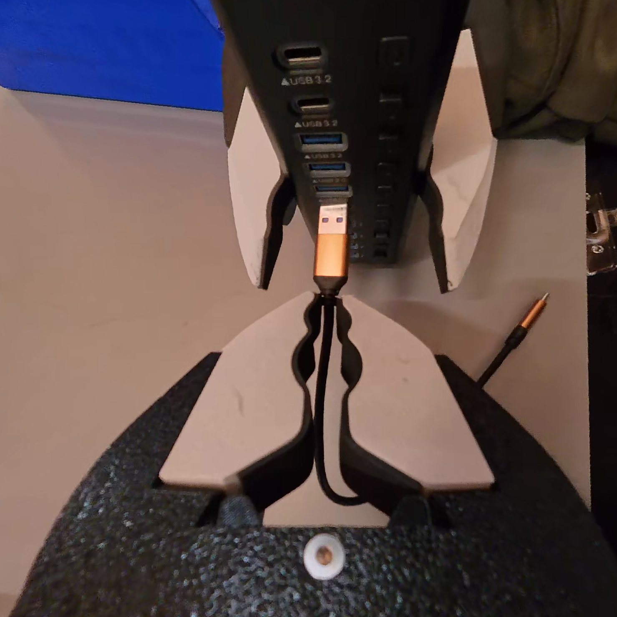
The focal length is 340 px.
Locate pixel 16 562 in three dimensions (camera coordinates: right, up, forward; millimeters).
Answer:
(-220, -193, 258)

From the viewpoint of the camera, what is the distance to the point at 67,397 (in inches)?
10.75

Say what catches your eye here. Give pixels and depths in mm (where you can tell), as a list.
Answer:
- black cable (322,381)
- olive-green sleeve (598,34): 164 mm
- small orange connector (533,311): 195 mm
- pale table (56,272): 297 mm
- blue bin (69,34): 236 mm
- black hub (318,107): 91 mm

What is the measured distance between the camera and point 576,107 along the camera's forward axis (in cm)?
18.2

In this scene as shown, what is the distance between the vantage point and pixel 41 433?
0.273 meters

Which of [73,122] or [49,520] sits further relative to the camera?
[73,122]

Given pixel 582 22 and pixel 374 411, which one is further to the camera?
pixel 582 22

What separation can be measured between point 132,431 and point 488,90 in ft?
0.500

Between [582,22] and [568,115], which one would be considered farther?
[568,115]

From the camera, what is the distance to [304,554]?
48 millimetres

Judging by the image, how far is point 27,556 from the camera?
0.842 ft

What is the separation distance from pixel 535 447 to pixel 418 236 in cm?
18.3

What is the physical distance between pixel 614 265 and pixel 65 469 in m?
0.420

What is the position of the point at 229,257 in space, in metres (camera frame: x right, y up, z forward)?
(-0.059, 0.038, 0.261)

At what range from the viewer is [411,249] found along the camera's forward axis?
22.7 cm

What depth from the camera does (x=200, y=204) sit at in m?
0.275

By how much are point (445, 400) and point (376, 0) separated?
0.082 meters

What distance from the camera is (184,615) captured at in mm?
42
